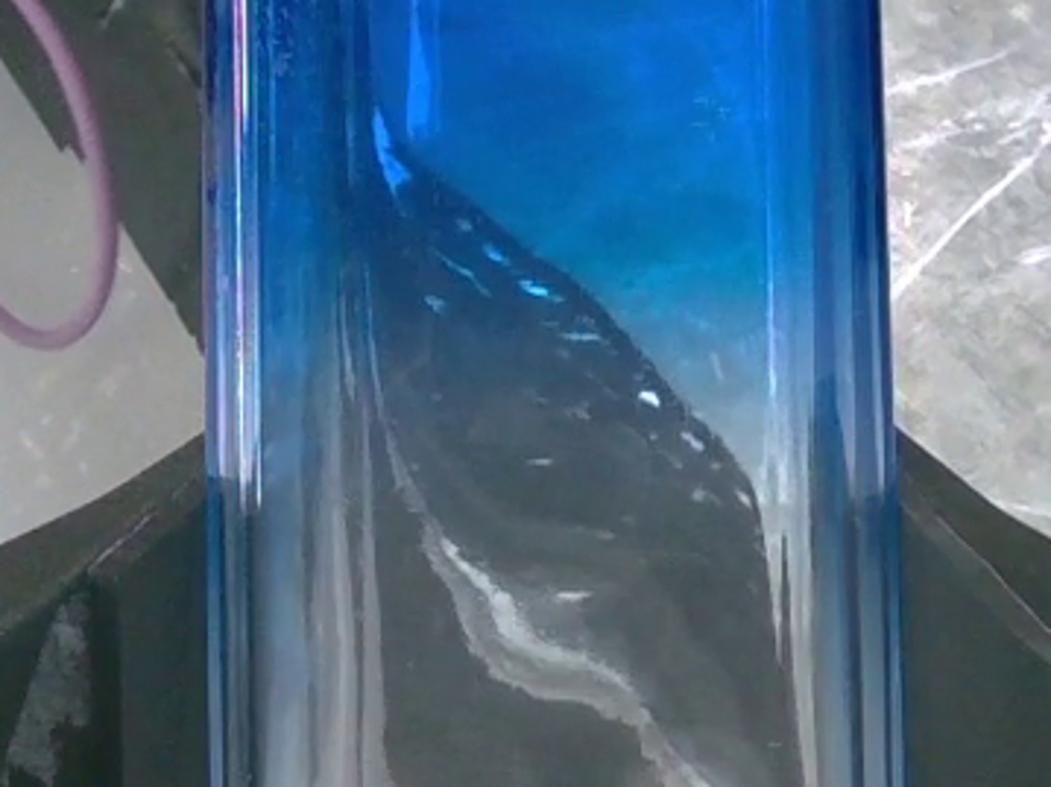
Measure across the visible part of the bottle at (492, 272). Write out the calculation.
Actual span ≈ 5.7 cm
Opposite edges: (210, 276), (883, 267)
Span in the image = √((883 − 210)² + (276 − 267)²) = 673 px
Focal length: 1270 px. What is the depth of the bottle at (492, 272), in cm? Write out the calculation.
Distance from the camera = focal length × actual span ÷ span in the image = 1270 × 5.7 ÷ 673 = 10.8 cm
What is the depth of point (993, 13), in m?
0.31
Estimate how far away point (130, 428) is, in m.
0.44
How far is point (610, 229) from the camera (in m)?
0.11
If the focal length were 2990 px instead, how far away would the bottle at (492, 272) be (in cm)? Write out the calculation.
Distance from the camera = focal length × actual span ÷ span in the image = 2990 × 5.7 ÷ 673 = 25.3 cm
